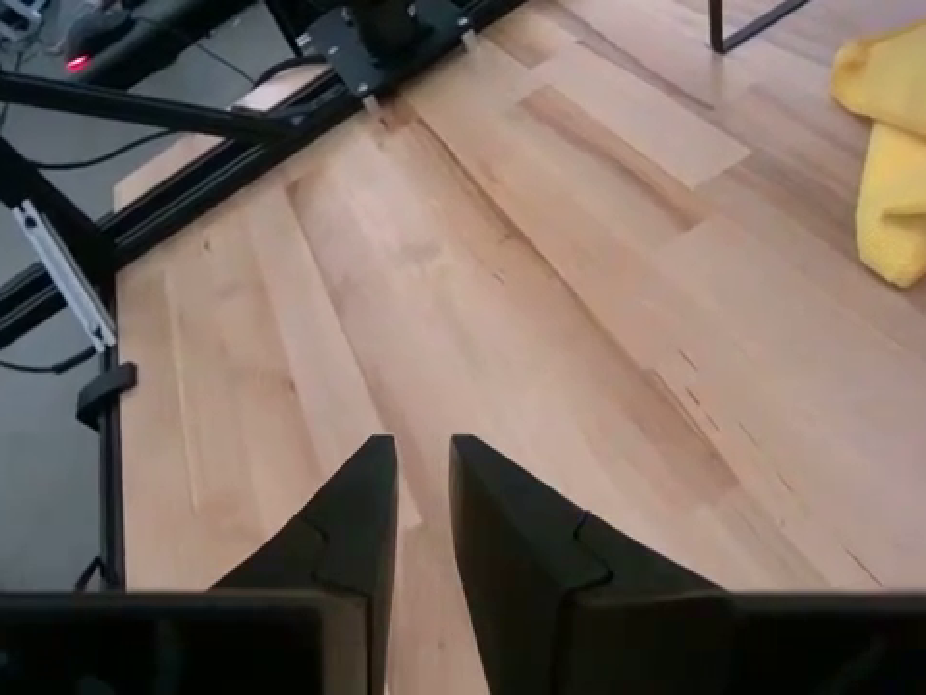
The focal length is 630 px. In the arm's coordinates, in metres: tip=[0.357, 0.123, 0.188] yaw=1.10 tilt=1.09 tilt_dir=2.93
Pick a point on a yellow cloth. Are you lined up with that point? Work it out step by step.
Yellow cloth: pixel (913, 74)
Where the gripper would land if it went straight down: (625, 682)
Gap right in the picture ≈ 0.204 m
Gap up in the picture ≈ 0.251 m
Picture right, in the arm's axes = (cos(yaw), sin(yaw)) = (cos(1.10), sin(1.10)) = (0.454, 0.891)
Picture up, in the arm's axes = (-sin(yaw), cos(yaw)) = (-0.891, 0.454)
Move = gap right × picture right + gap up × picture up = 0.204 × (0.454, 0.891) + 0.251 × (-0.891, 0.454) = (-0.131, 0.296) m
Target = tip + move = (0.357, 0.123) + (-0.131, 0.296) = (0.226, 0.419) m
Length of the move = √((-0.131)² + 0.296²) = 0.324 m
Lined up (within 0.02 m)? 0.324 ≥ 0.02, so no
